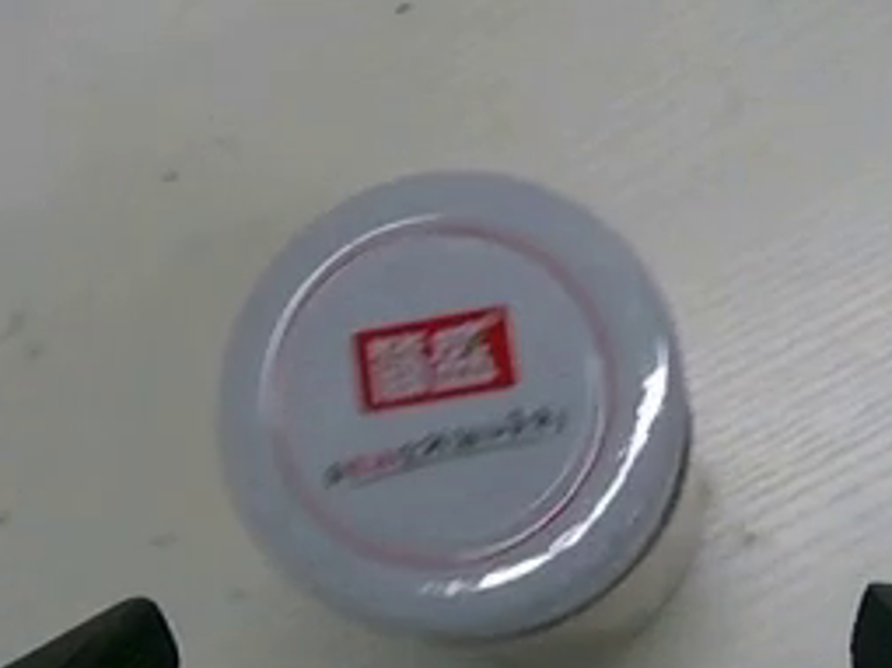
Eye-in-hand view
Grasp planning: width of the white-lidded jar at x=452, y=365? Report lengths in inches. 2.4 inches.
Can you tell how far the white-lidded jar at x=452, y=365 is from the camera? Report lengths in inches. 7.1 inches.
